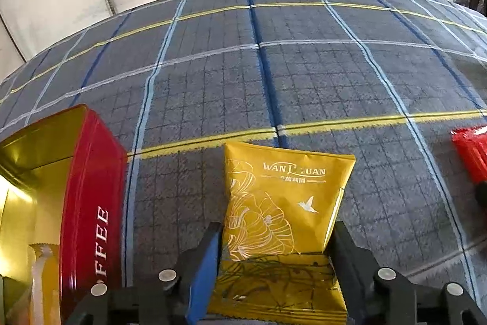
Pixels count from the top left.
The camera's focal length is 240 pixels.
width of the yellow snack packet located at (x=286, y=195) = 5.2 centimeters.
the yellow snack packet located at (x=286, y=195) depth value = 11.1 centimeters.
